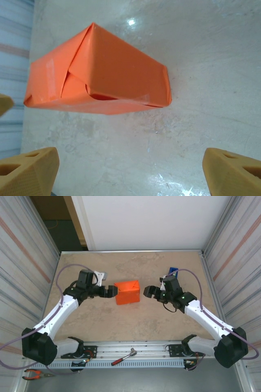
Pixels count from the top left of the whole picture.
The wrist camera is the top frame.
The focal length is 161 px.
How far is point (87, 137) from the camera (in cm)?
37.6
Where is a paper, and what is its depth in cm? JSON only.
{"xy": [102, 69], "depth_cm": 15.0}
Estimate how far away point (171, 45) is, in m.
0.26
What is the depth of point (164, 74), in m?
0.25
